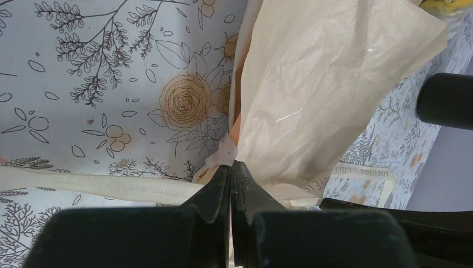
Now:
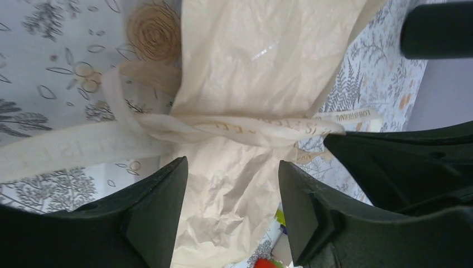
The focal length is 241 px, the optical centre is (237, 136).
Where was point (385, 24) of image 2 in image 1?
[403, 89]
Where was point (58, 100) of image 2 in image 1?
[87, 158]
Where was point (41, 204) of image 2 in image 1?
hidden
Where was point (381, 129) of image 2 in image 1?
[389, 186]
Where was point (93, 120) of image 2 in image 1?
[114, 176]
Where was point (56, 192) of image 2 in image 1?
hidden
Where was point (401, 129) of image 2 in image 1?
[410, 186]
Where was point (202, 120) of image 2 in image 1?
hidden
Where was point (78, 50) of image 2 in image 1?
[113, 115]
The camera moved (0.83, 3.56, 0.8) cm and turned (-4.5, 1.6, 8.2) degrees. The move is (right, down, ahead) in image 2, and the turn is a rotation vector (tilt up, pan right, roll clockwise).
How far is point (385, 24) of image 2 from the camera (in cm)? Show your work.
Same point in image 1: (403, 89)
Lens distortion: small
Without the rotation = (403, 89) rotated by (4.5, -1.6, -8.2) degrees = (387, 47)
Shift in y = 47 − 24 = 23 px
Pixels from centre = 47 − 136 = -89 px
Depth = (focal length × move down − pixels from centre × move ahead) ÷ shift = (241 × 3.56 − (-89) × 0.8) ÷ 23 = (857.96 − (-71.2)) ÷ 23 = 929.16 ÷ 23 = 40.4 cm
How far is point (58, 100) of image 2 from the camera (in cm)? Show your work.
Same point in image 1: (87, 158)
Lens distortion: small
Without the rotation = (87, 158) rotated by (4.5, -1.6, -8.2) degrees = (82, 161)
Shift in y = 161 − 100 = 61 px
Pixels from centre = 161 − 136 = 25 px
Depth = (focal length × move down − pixels from centre × move ahead) ÷ shift = (241 × 3.56 − 25 × 0.8) ÷ 61 = (857.96 − 20) ÷ 61 = 837.96 ÷ 61 = 13.7 cm
